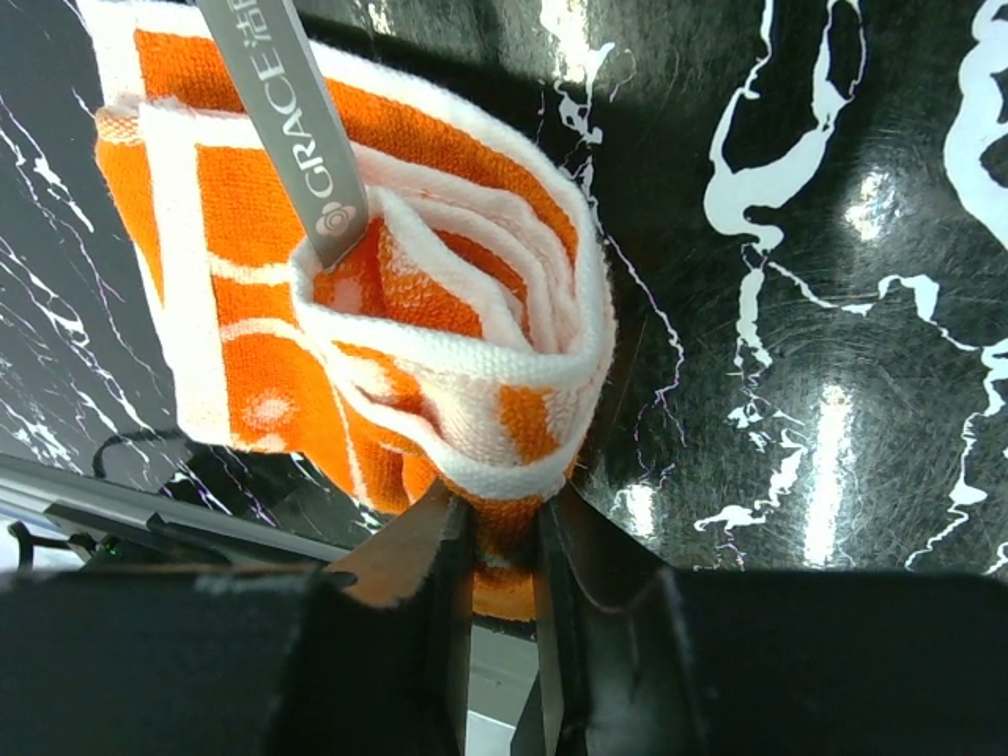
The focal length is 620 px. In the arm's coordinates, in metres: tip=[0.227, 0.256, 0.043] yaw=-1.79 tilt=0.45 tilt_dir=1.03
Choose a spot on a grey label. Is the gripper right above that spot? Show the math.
Grey label: at (260, 38)
Where the gripper would land: (556, 376)
Error right in the picture ≈ -0.040 m
Error up in the picture ≈ 0.089 m
Picture right, in the arm's axes = (cos(yaw), sin(yaw)) = (cos(-1.79), sin(-1.79)) = (-0.217, -0.976)
Picture up, in the arm's axes = (-sin(yaw), cos(yaw)) = (0.976, -0.217)
Move = error right * picture right + error up * picture up = -0.040 * (-0.217, -0.976) + 0.089 * (0.976, -0.217) = (0.096, 0.020) m
Goal = tip + move = (0.227, 0.256) + (0.096, 0.020) = (0.323, 0.276) m
Length of the move = sqrt(0.096^2 + 0.020^2) = 0.098 m
Lined up (within 0.02 m)? 0.098 >= 0.02, so no
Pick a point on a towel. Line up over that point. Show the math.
Towel: at (446, 355)
Where the gripper would land: (556, 376)
Error right in the picture ≈ 0.000 m
Error up in the picture ≈ 0.050 m
Picture right, in the arm's axes = (cos(yaw), sin(yaw)) = (cos(-1.79), sin(-1.79)) = (-0.217, -0.976)
Picture up, in the arm's axes = (-sin(yaw), cos(yaw)) = (0.976, -0.217)
Move = error right * picture right + error up * picture up = 0.000 * (-0.217, -0.976) + 0.050 * (0.976, -0.217) = (0.049, -0.011) m
Goal = tip + move = (0.227, 0.256) + (0.049, -0.011) = (0.276, 0.245) m
Length of the move = sqrt(0.049^2 + (-0.011)^2) = 0.050 m
Lined up to begin with (within 0.02 m)? 0.050 >= 0.02, so no
